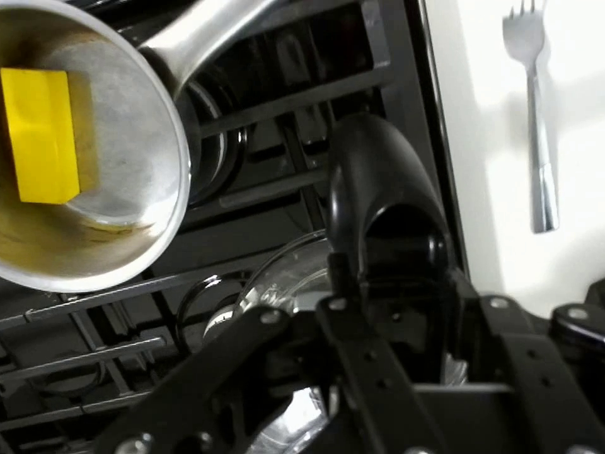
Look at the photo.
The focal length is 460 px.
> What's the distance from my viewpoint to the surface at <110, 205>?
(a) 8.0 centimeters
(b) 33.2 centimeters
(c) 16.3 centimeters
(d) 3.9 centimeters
b
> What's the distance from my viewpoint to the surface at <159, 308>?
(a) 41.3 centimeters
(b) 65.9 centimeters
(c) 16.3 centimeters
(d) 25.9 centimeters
a
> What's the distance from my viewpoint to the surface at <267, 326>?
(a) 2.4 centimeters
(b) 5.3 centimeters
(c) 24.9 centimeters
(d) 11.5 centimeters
d
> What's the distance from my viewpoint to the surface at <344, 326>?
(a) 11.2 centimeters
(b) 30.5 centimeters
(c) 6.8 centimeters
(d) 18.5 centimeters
a
